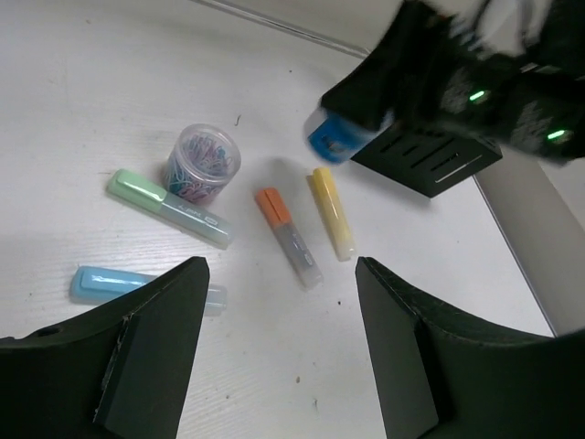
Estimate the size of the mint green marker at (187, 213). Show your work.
Physical span: about 11.7 cm
Edges: (112, 178), (232, 235)
Span in the image = sqrt((232 - 112)^2 + (235 - 178)^2) = 133 px
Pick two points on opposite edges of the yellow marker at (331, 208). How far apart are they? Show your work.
Physical span: about 12.0 cm
Edges: (318, 168), (347, 259)
Span in the image = sqrt((347 - 318)^2 + (259 - 168)^2) = 96 px
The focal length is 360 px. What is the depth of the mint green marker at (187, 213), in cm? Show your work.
Distance = focal length * physical span / span in the image = 360 * 11.7 / 133 = 31.7 cm
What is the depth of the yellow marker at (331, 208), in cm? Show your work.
Distance = focal length * physical span / span in the image = 360 * 12.0 / 96 = 45.0 cm
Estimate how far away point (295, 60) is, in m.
0.558
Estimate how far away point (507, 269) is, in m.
0.668
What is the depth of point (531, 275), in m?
0.728
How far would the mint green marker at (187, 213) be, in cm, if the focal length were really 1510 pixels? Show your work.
Distance = focal length * physical span / span in the image = 1510 * 11.7 / 133 = 132.8 cm
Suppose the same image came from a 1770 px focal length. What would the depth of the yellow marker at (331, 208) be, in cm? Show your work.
Distance = focal length * physical span / span in the image = 1770 * 12.0 / 96 = 221.2 cm
